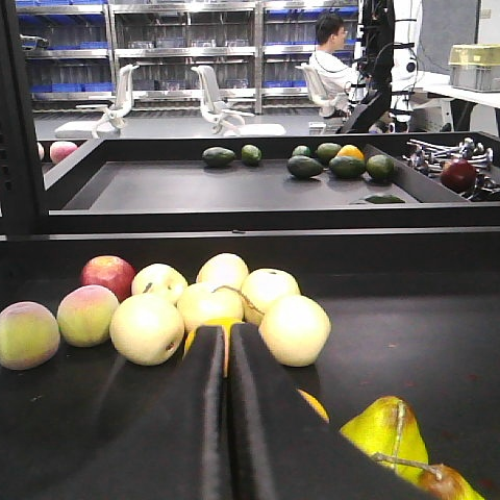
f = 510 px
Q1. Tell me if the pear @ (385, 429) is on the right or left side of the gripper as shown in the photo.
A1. right

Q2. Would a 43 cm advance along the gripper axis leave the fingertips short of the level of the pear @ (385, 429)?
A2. no

